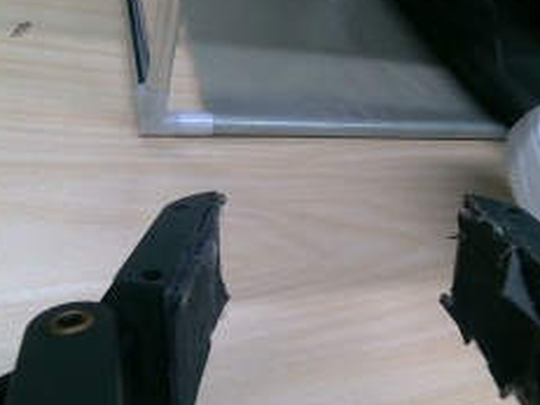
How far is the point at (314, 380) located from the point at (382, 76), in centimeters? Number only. 20.9
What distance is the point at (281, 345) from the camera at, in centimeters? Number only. 20.5
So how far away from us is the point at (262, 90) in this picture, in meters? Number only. 0.289
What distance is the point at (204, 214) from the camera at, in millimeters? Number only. 96
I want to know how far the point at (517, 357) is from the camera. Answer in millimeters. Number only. 81
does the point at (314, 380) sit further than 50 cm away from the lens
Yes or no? no
